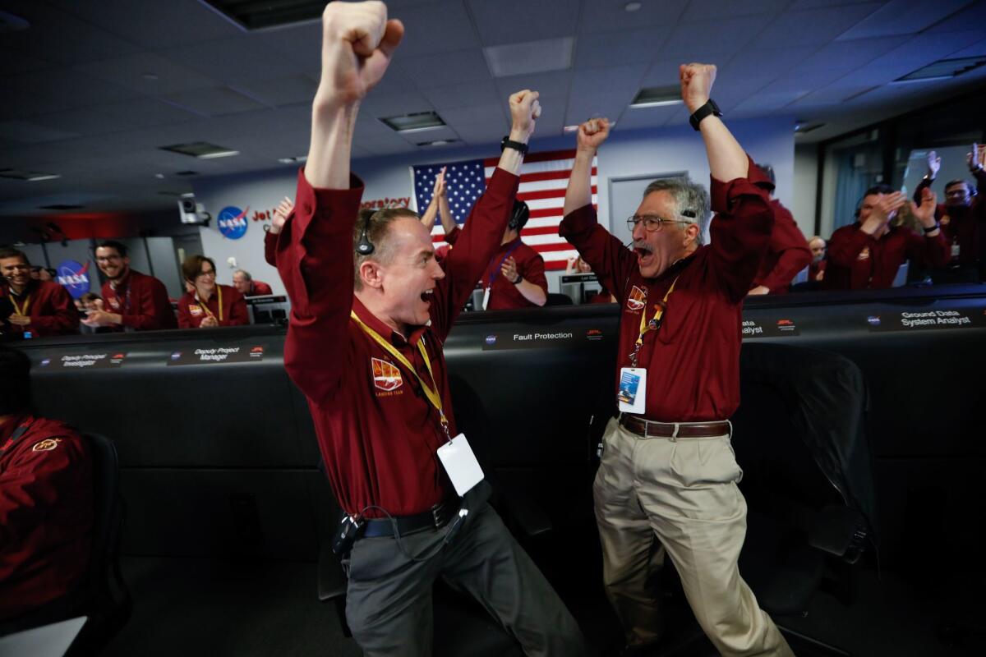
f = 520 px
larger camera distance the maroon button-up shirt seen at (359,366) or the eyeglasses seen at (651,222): The eyeglasses.
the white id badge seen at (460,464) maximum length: 4.1 inches.
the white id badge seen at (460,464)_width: 2.5 inches.
